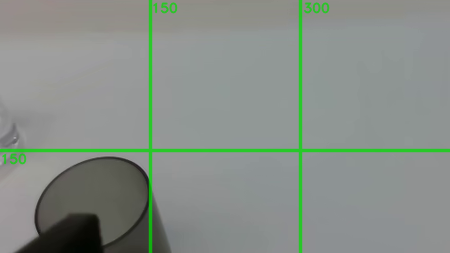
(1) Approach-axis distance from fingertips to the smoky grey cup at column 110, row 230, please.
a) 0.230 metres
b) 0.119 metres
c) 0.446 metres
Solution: a
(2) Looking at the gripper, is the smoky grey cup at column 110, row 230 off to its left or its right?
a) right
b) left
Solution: b
